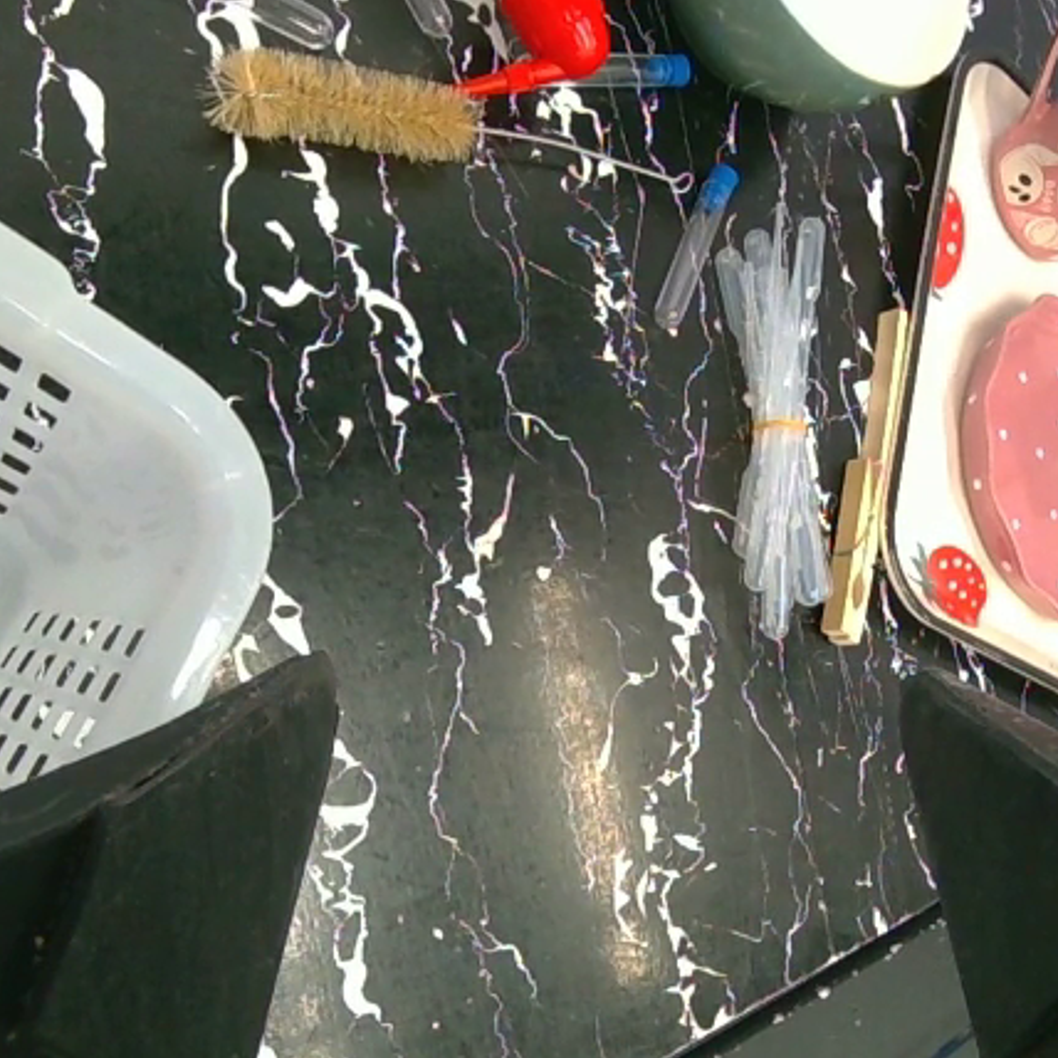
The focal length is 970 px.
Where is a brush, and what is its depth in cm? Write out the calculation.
Pixel: (270, 92)
Edges: (446, 162), (457, 86)
Size in pixels = √((457 − 446)² + (162 − 86)²) = 77 px
Actual size ≈ 2.6 cm
Distance from the camera = focal length × actual size ÷ size in pixels = 970 × 2.6 ÷ 77 = 32.8 cm
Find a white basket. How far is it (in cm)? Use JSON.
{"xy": [55, 512], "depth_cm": 24.0}
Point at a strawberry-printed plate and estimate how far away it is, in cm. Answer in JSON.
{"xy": [980, 283], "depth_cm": 55.0}
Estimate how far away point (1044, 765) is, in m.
0.102
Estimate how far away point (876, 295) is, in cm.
50.1
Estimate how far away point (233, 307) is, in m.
0.312
